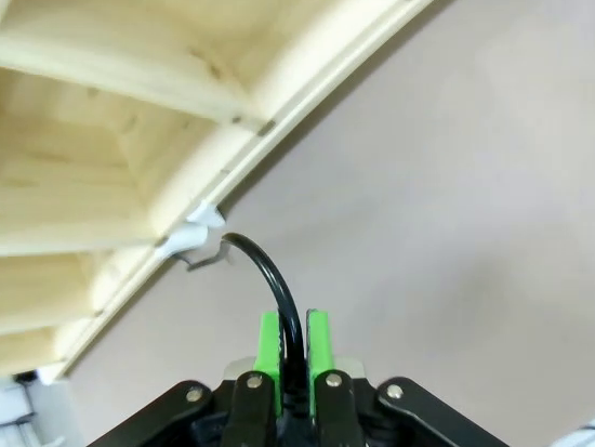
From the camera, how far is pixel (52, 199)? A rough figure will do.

0.34 m

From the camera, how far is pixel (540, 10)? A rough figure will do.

0.29 m

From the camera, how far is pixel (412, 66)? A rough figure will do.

0.36 m

